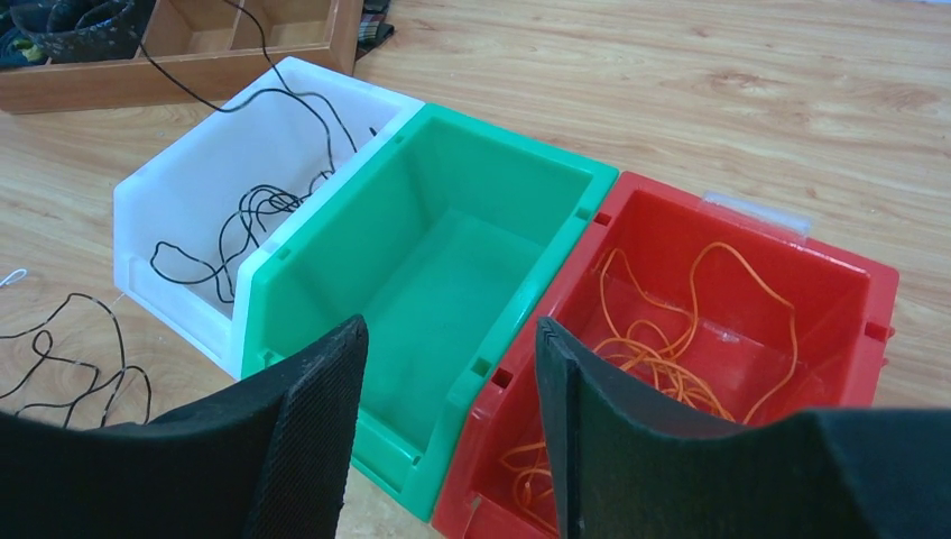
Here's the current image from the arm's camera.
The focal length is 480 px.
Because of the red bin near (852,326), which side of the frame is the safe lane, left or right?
Left.
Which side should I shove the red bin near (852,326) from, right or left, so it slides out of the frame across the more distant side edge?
Right.
